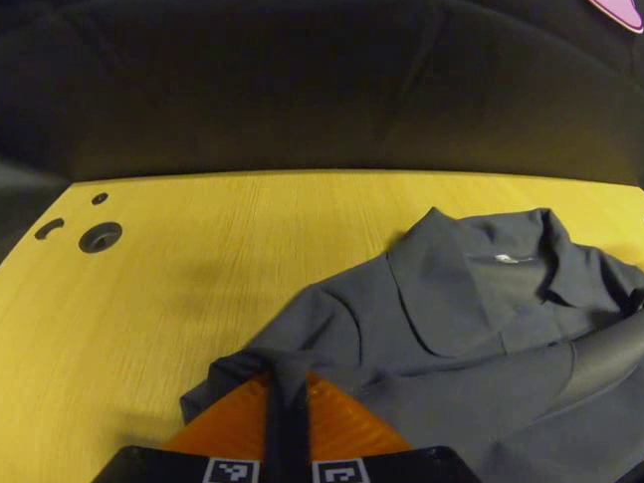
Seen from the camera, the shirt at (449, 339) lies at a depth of 20.4 cm.
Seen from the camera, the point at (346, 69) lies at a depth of 25.8 cm.
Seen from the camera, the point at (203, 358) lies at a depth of 19.2 cm.
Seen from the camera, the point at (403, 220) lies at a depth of 32.0 cm.
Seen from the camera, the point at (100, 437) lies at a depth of 12.6 cm.
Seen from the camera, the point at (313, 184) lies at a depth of 36.7 cm.
